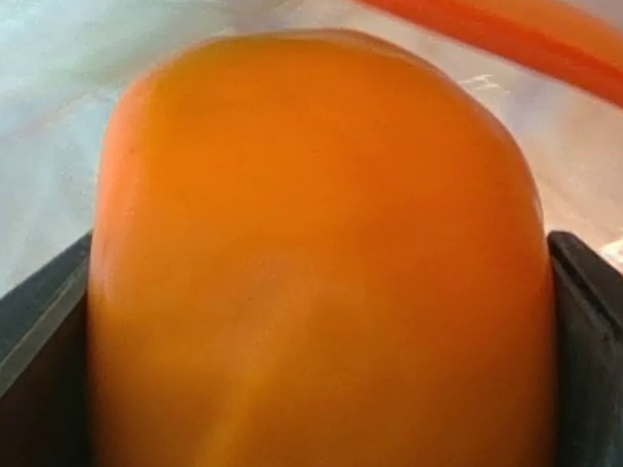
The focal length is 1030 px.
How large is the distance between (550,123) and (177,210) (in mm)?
125

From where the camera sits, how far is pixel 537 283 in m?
0.115

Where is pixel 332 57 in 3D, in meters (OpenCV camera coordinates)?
(0.002, -0.019, 0.112)

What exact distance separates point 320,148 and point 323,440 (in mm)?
28

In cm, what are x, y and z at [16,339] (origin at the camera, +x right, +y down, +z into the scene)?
(-2.9, 1.0, 10.3)

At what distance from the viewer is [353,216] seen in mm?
102

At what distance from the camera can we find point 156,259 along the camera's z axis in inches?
4.03

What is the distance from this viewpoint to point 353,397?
9.9cm

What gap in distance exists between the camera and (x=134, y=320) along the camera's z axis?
103 millimetres

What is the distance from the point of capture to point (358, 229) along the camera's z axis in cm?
10.1

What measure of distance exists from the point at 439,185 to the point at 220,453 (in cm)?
3.4

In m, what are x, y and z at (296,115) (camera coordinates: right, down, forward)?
(-0.001, -0.012, 0.106)

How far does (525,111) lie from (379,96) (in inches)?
4.18

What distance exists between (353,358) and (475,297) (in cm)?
1.5

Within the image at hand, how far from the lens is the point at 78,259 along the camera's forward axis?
129 millimetres

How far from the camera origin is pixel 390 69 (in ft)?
0.371

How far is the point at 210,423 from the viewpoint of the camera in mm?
99

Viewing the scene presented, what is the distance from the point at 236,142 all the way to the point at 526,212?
0.114ft
